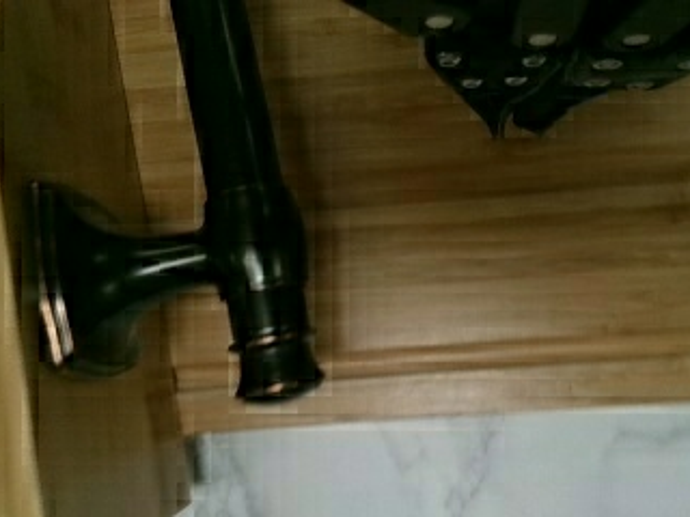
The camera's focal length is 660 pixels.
Depth reading at the surface at column 376, row 322?
a: 6 inches b: 10 inches c: 24 inches d: 15 inches
b: 10 inches
The surface at column 382, row 197 — depth?
a: 10 inches b: 6 inches c: 17 inches
a: 10 inches
depth of the surface at column 111, row 421
a: 8 inches b: 13 inches
a: 8 inches
